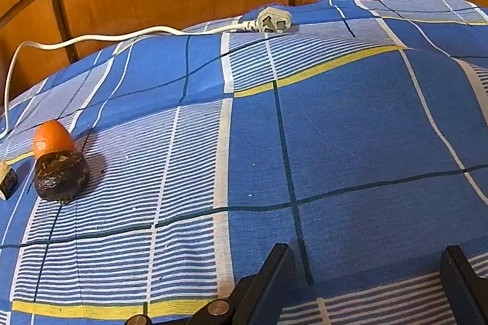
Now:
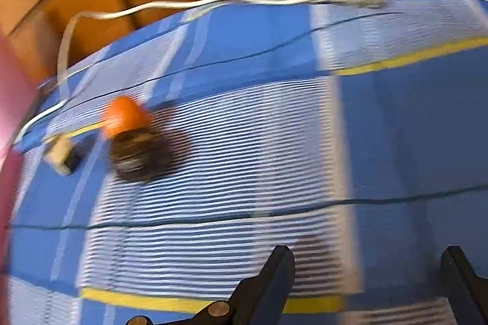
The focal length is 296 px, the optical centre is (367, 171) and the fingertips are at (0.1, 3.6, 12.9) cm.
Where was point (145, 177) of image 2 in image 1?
[63, 196]
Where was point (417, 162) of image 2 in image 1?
[301, 168]
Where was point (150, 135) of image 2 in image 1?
[68, 156]
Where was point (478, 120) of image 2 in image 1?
[368, 126]
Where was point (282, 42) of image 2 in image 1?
[195, 69]
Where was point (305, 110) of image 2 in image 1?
[203, 129]
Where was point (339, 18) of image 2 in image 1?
[245, 43]
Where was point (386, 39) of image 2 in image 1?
[286, 59]
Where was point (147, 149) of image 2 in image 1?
[63, 168]
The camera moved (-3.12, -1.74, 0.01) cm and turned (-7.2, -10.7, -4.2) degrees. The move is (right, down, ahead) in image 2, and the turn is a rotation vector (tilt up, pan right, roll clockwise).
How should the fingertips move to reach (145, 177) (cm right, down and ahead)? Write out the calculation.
In image 1: (63, 196)
Lens distortion: significant, but it mostly cancels in the depth
Without the rotation = (63, 196) rotated by (7.2, 10.7, 4.2) degrees = (159, 140)
Disparity in y = 140 − 177 = -37 px
Pixels from centre = 140 − 171 = -31 px
Depth = (focal length × move down − pixels from centre × move ahead) / disparity = (296 × (-1.74) − (-31) × 0.01) / (-37) = (-515.04 − (-0.31)) / (-37) = -514.73 / (-37) = 13.9 cm
Right of the camera ≈ -13.1 cm
Down from the camera ≈ 0.3 cm
From the fingertips = (right, down, depth) − fingertips = (-13.1, 0.3, 13.9) − (0.1, 3.6, 12.9) = (-13.2, -3.3, 1.0) cm
Would the fingertips close on that exact spot? no
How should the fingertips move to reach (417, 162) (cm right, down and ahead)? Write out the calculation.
In image 1: (301, 168)
Lens distortion: small
Without the rotation = (301, 168) rotated by (7.2, 10.7, 4.2) degrees = (359, 128)
Disparity in x = 359 − 417 = -58 px
Pixels from centre = 359 − 367 = -8 px
Depth = (focal length × move right − pixels from centre × move ahead) / disparity = (296 × (-3.12) − (-8) × 0.01) / (-58) = (-923.52 − (-0.08)) / (-58) = -923.44 / (-58) = 15.9 cm
Right of the camera = (x − centre x) × depth / focal length = (417 − 367) × 15.9 / 296 = 2.7 cm
Down from the camera = (y − centre y) × depth / focal length = (162 − 171) × 15.9 / 296 = -0.5 cm
From the fingertips = (right, down, depth) − fingertips = (2.7, -0.5, 15.9) − (0.1, 3.6, 12.9) = (2.6, -4.1, 3.0) cm
Would the fingertips close on that exact spot? no
